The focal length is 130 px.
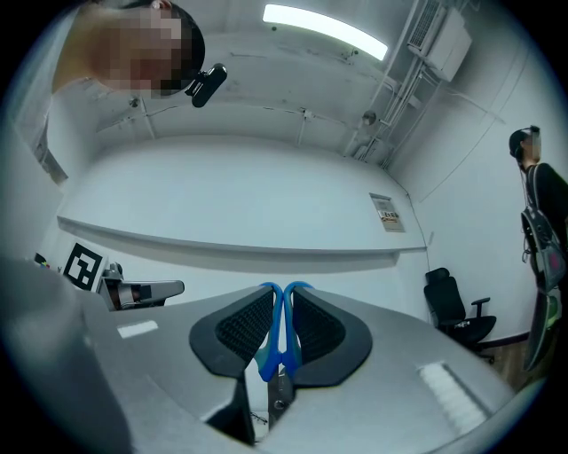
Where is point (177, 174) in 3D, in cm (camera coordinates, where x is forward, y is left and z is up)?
(110.4, 108.2, 49.2)

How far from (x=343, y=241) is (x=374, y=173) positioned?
153.4 cm

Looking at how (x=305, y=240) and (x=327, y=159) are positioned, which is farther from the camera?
(x=327, y=159)

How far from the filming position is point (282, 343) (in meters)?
0.741

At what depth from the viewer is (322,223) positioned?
112.2cm

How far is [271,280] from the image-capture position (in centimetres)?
96.6

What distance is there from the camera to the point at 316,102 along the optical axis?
144.4 centimetres

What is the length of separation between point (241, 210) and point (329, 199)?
84.6 centimetres

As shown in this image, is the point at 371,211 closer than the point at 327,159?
Yes

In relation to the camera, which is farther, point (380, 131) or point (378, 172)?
point (378, 172)

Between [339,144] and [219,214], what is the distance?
6.413ft

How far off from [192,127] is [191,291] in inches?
81.25

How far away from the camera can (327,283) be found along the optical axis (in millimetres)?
1028

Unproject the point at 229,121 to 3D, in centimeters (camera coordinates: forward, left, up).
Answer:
(147.2, 74.2, 135.3)

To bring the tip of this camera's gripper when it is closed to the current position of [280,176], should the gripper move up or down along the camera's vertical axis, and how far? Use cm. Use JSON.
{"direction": "up", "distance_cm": 52.2}

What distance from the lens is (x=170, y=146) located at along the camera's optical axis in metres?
1.323

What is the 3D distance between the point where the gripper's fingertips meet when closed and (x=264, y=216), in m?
0.956

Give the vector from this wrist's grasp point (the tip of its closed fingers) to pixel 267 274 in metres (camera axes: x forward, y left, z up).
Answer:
(0.881, 0.125, -0.345)

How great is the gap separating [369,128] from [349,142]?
1.263 ft

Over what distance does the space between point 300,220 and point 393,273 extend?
1.206 meters

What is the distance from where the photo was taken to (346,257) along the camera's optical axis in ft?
3.879

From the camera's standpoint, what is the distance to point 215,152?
1357 millimetres

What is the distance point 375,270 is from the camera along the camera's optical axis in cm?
116.5

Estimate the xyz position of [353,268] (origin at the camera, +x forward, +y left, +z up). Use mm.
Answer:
(1136, -643, -426)

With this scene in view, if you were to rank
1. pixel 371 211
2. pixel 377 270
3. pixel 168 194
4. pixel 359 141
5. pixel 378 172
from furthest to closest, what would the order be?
1. pixel 378 172
2. pixel 359 141
3. pixel 371 211
4. pixel 377 270
5. pixel 168 194

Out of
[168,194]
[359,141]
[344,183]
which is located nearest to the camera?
[168,194]

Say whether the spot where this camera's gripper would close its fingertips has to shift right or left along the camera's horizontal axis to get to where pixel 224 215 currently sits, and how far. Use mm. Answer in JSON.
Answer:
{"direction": "left", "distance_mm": 463}
